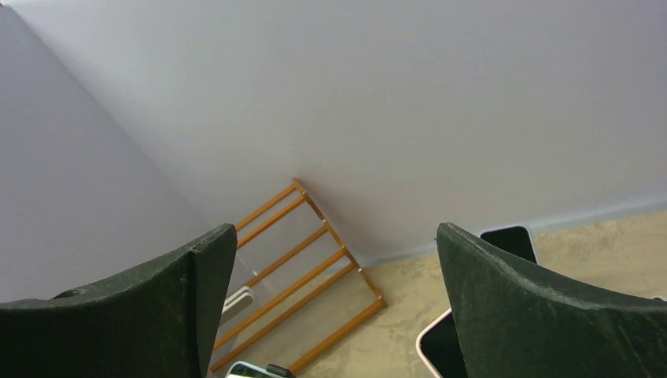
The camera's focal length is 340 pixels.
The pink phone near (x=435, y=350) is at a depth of 26.4 cm.
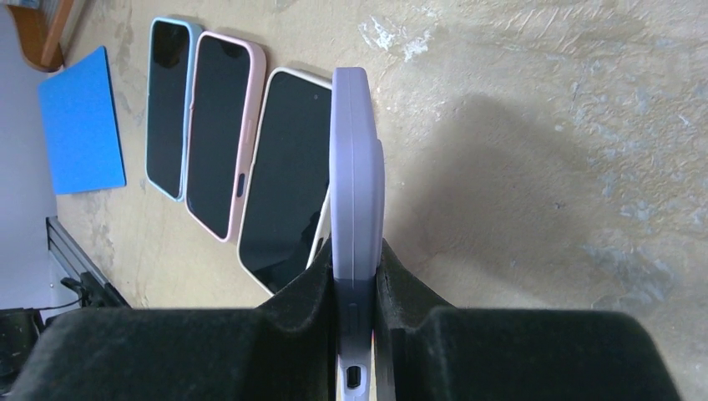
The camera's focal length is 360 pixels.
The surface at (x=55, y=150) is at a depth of 51.8 cm.
